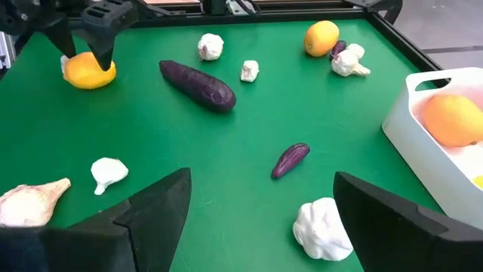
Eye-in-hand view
Question: One person says the yellow fruit @ (321, 38) is left of the garlic bulb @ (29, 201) in the camera view; another says right. Which word did the correct person use: right or left?
Answer: right

Question: Which should a helper touch first if told to work through the objects from right to left in this photo, the garlic bulb or the yellow fruit @ (321, 38)?
Answer: the yellow fruit

Question: Suppose the image is rotated 180 degrees. Which of the garlic bulb or the orange-yellow fruit @ (84, 75) would end up nearer the bottom edge?
Answer: the orange-yellow fruit

